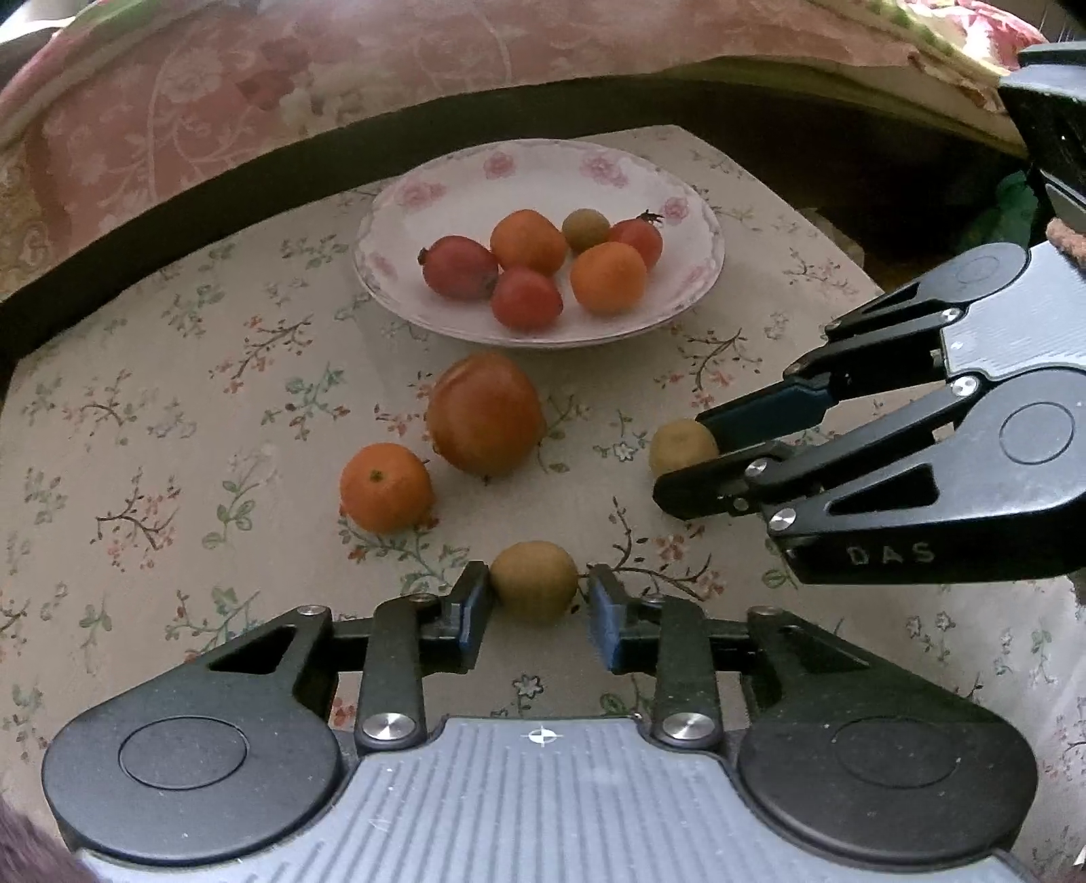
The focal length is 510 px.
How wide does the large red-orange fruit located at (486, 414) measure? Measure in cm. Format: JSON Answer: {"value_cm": 4.2}
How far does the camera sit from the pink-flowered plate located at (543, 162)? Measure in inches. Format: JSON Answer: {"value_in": 11.0}
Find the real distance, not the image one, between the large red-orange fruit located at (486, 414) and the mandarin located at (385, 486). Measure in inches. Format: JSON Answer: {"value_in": 1.7}
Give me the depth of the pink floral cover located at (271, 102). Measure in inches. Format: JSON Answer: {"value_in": 8.8}
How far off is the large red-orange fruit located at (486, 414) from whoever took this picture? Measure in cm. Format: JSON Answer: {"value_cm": 16.8}
